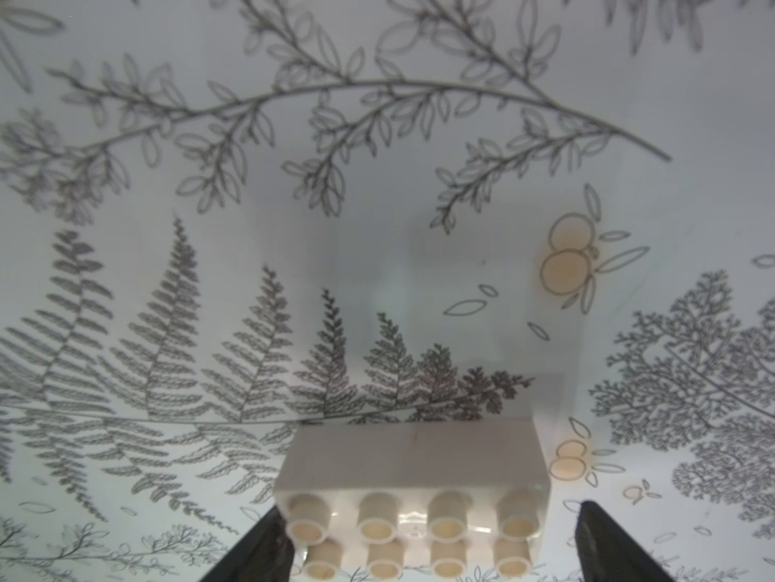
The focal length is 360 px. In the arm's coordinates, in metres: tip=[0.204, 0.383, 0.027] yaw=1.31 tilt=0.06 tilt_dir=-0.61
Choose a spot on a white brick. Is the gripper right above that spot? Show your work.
White brick: at (411, 473)
Where the gripper would land: (432, 522)
Gap right in the image ≈ -0.005 m
Gap up in the image ≈ 0.022 m
Image right, in the arm's axes = (cos(yaw), sin(yaw)) = (cos(1.31), sin(1.31)) = (0.258, 0.966)
Image up, in the arm's axes = (-sin(yaw), cos(yaw)) = (-0.966, 0.258)
Move = gap right × image right + gap up × image up = -0.005 × (0.258, 0.966) + 0.022 × (-0.966, 0.258) = (-0.023, 0.001) m
Goal = tip + move = (0.204, 0.383) + (-0.023, 0.001) = (0.181, 0.384) m
Length of the move = √((-0.023)² + 0.001²) = 0.023 m
Lined up (within 0.02 m)? 0.023 ≥ 0.02, so no
